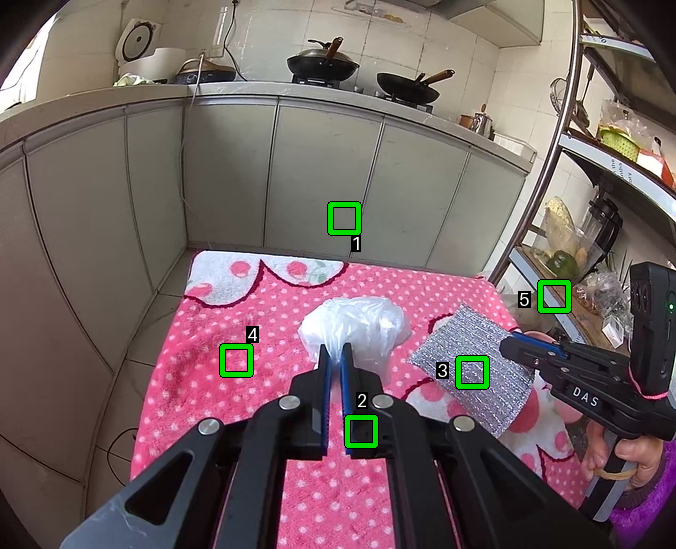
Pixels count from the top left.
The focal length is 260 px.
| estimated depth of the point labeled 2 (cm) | 7.0 |
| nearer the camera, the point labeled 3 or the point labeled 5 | point labeled 3 |
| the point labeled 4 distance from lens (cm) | 24.8 |
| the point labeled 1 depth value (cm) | 107.9 |
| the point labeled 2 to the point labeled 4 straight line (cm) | 21.1 |
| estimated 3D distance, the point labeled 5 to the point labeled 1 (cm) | 84.5 |
